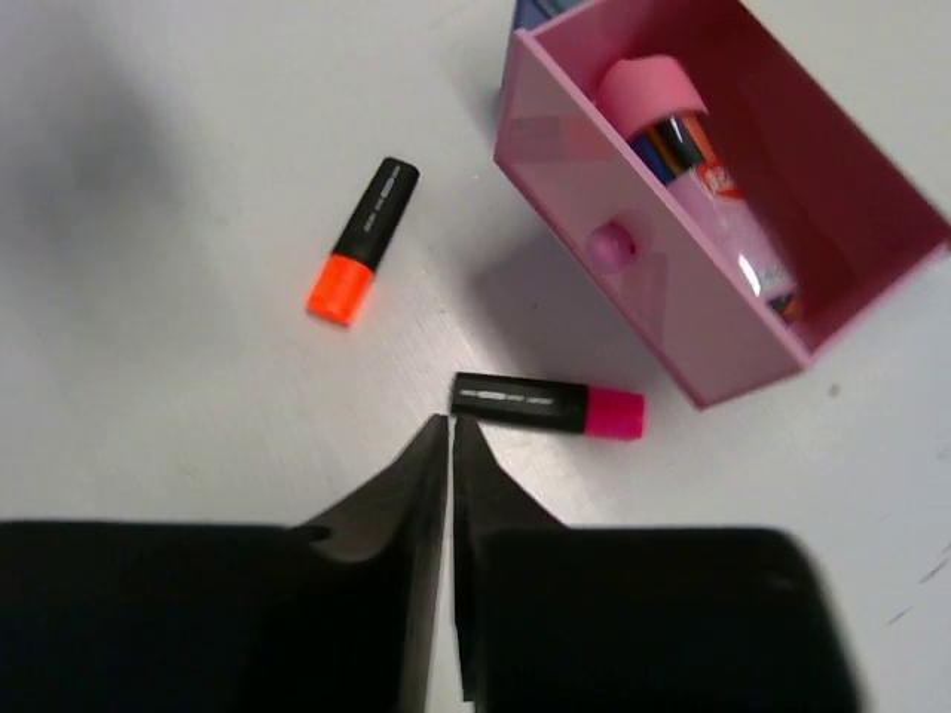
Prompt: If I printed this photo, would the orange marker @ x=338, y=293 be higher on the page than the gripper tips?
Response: Yes.

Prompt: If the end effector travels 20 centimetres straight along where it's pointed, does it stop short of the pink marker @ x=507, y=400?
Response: No.

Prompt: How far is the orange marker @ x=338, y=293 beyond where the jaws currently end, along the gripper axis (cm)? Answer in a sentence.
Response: The gripper's remaining advance to be level with the orange marker @ x=338, y=293 is 14.8 centimetres.

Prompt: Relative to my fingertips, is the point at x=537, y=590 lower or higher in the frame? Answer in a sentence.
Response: The point at x=537, y=590 is lower in the frame.

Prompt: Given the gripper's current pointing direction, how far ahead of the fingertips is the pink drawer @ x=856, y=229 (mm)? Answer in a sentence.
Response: Ignoring sideways offset, the pink drawer @ x=856, y=229 is ahead of the fingertips along the tool axis by 103 millimetres.

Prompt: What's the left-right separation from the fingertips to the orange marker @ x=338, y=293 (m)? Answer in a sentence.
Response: Lining my fingers up with the orange marker @ x=338, y=293 takes a sideways move of 0.070 metres to the left.

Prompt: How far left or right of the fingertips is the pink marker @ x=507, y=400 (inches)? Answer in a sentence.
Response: Centering the tool tip on the pink marker @ x=507, y=400 calls for a sideways translation of 0.9 inches to the right.

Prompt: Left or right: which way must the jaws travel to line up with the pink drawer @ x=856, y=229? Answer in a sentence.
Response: For alignment with the pink drawer @ x=856, y=229, the direction of travel is right.

